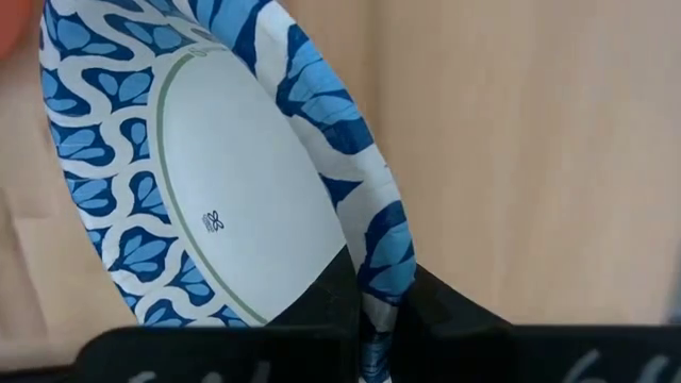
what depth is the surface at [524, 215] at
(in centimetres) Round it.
Around 37 centimetres.
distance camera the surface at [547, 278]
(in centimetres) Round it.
Around 39 centimetres.
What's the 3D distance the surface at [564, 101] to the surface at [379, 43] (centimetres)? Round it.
Around 20 centimetres.
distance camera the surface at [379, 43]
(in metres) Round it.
Around 0.31 metres.
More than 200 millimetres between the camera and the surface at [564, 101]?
Yes.
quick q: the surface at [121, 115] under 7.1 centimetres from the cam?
No.
